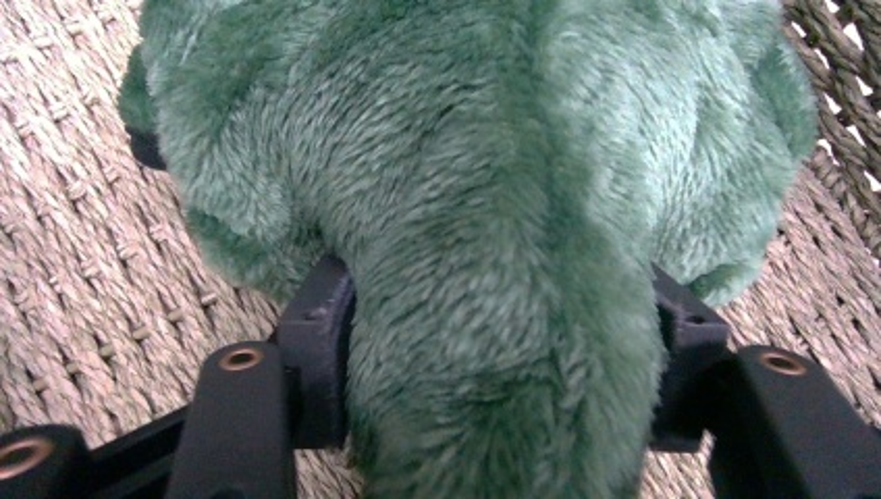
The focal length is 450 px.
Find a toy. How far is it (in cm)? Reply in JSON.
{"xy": [489, 208], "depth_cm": 6.9}
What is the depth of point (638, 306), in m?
0.068
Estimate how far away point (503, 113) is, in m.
0.072
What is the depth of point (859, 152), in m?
0.135
